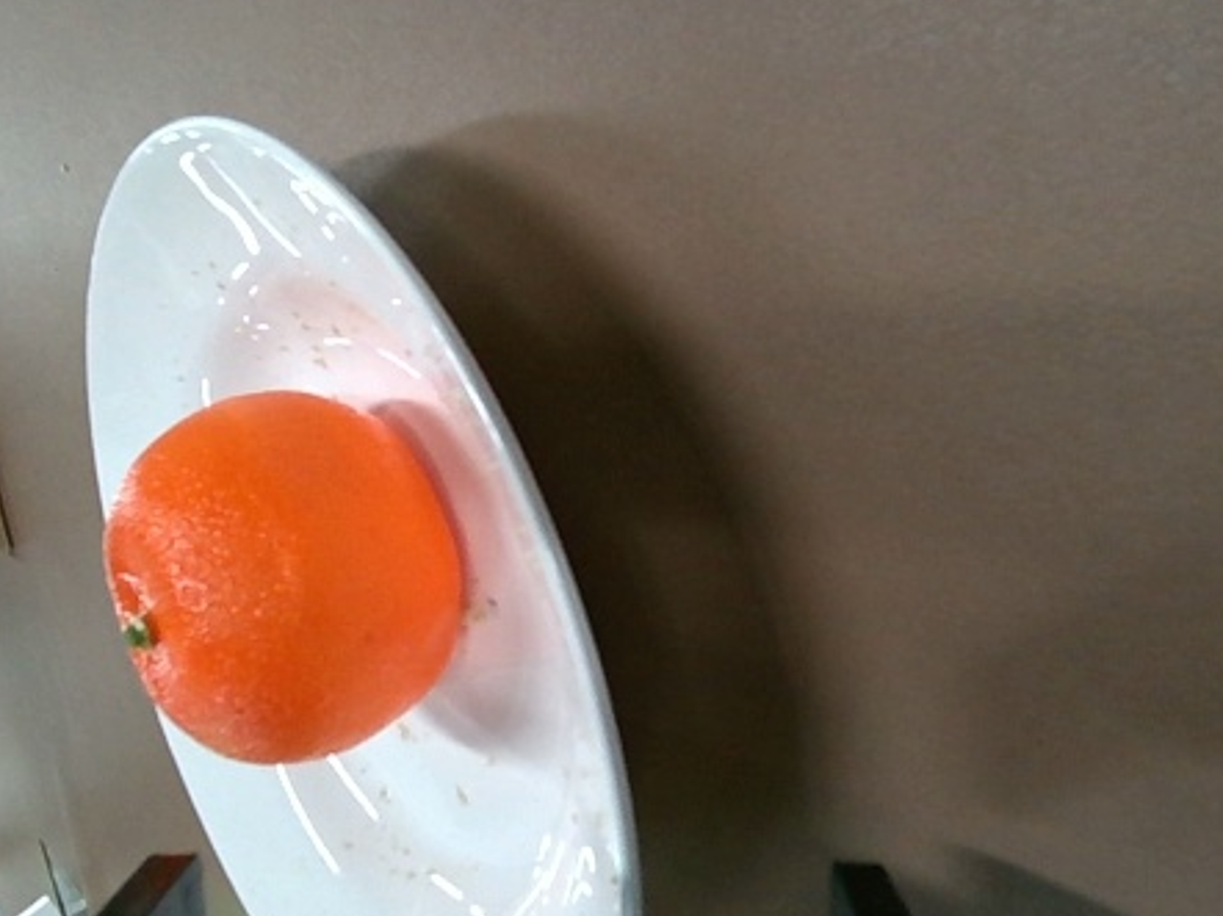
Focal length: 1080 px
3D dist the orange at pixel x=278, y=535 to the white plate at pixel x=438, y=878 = 4.4 inches
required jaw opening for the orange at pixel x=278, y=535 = 2.5 inches
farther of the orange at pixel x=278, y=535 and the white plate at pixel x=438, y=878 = The white plate
